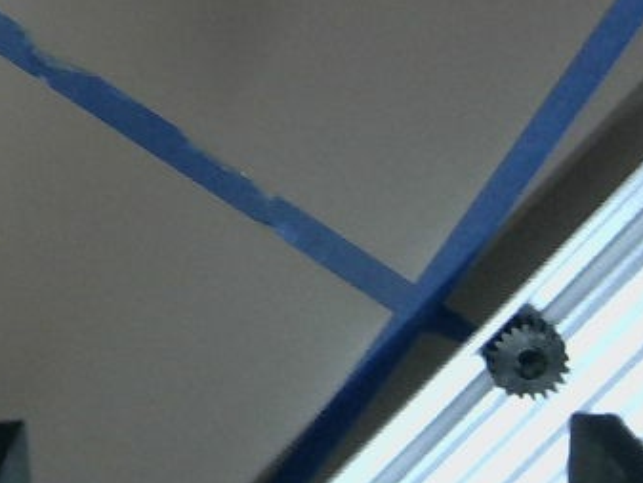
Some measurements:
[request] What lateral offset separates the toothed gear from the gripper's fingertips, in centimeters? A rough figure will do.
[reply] Right 7 cm.
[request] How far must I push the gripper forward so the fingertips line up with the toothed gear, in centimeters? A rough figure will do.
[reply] 8 cm.
